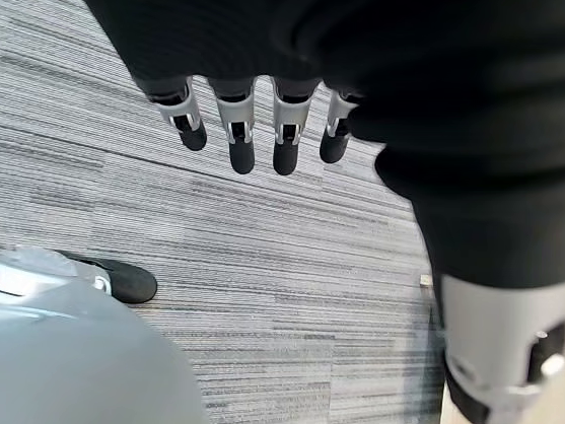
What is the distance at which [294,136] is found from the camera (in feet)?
0.560

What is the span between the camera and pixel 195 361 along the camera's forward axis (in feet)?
1.750

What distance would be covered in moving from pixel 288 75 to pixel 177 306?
514 millimetres

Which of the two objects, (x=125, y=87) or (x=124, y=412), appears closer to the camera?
(x=124, y=412)

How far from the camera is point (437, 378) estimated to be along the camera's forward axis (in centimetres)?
79.9

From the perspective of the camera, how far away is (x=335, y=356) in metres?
0.660

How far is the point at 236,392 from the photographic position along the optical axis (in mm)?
563

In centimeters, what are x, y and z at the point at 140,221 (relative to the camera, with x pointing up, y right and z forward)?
(-1.6, -22.9, 50.6)

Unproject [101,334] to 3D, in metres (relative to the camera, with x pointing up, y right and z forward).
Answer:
(-0.069, -0.102, 0.176)

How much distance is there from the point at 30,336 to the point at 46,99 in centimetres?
45.1

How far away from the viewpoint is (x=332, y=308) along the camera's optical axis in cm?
66.0

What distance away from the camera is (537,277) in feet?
0.208

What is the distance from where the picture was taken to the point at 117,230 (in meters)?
0.490

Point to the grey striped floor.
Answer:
(94, 191)

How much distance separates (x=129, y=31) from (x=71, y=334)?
0.516ft

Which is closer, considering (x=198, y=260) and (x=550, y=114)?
(x=550, y=114)

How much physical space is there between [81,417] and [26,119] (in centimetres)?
48.7

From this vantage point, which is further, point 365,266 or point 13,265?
point 365,266
